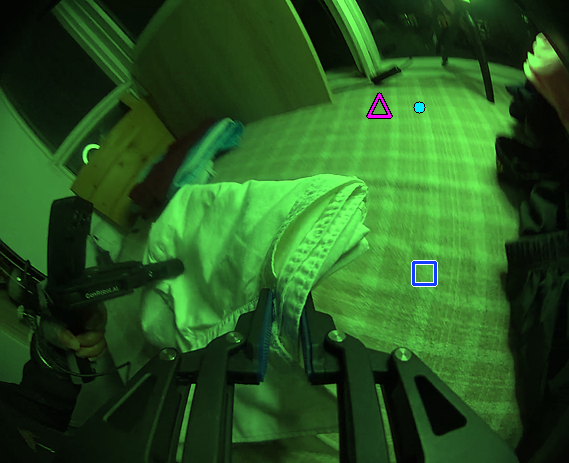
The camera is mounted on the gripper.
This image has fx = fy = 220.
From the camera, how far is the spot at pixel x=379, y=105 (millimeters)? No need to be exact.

Around 285 millimeters.

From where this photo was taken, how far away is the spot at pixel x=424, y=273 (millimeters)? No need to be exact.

Around 147 millimeters.

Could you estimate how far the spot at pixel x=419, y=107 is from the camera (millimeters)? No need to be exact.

Around 241 millimeters.

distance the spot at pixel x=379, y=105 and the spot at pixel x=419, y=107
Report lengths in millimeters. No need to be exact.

Around 68 millimeters.

